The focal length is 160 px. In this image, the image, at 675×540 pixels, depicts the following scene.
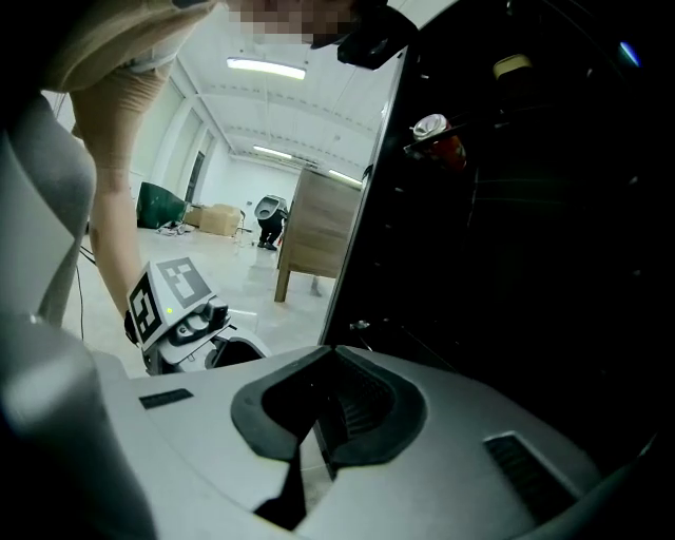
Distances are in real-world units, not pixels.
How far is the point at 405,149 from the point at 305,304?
41.04 inches

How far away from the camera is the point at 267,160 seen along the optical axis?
15.704 ft

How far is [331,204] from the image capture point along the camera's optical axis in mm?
898

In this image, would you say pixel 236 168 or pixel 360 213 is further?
pixel 236 168

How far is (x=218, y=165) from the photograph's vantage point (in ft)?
13.525

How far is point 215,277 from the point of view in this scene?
3.471 ft

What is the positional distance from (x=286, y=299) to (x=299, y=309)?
0.160m

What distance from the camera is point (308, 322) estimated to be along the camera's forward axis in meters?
0.864

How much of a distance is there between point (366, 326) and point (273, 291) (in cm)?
99.2

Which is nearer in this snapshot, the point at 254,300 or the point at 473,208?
the point at 473,208

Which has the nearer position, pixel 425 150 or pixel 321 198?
pixel 425 150

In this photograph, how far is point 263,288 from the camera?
115.6 centimetres

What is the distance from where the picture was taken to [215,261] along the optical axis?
1.433m

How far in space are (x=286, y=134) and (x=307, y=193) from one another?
16.897 feet

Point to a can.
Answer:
(435, 132)

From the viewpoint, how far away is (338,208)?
0.923m

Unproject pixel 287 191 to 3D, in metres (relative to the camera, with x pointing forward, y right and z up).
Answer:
(5.148, -1.742, 2.728)

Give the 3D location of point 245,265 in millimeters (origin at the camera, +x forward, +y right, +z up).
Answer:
(1594, -999, 38)
